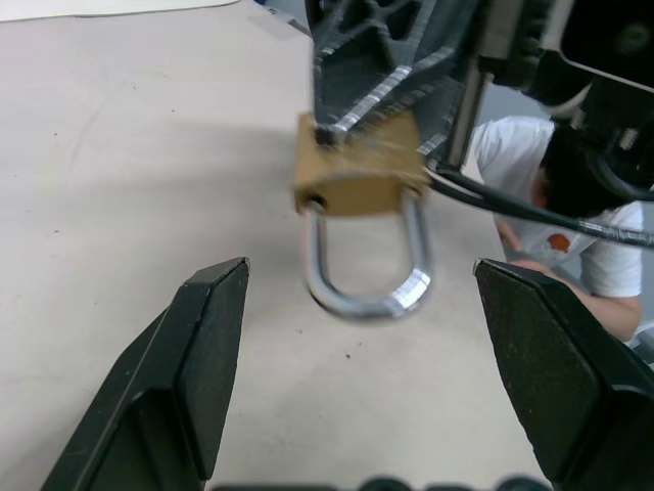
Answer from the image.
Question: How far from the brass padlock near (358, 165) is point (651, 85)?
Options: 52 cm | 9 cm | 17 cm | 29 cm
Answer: 9 cm

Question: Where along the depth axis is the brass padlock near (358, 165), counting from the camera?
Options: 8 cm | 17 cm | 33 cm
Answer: 8 cm

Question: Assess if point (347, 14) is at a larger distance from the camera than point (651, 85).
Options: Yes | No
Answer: No

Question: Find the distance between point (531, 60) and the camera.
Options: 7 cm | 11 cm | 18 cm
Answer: 11 cm

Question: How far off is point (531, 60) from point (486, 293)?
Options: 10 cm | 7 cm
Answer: 7 cm

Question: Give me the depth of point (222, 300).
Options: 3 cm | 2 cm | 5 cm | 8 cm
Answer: 8 cm

